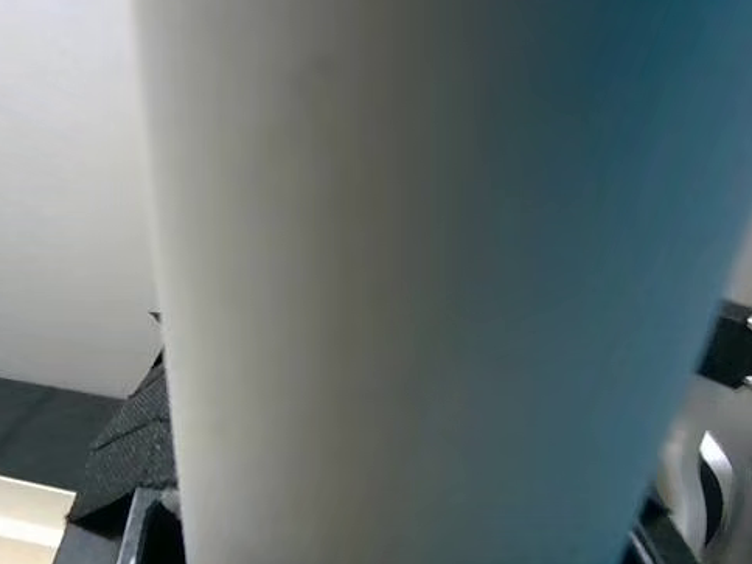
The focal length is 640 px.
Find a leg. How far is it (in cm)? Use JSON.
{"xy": [409, 258], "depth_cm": 4.6}
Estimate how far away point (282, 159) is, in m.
0.05
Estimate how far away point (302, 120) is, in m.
0.04
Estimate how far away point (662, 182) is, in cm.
4.4
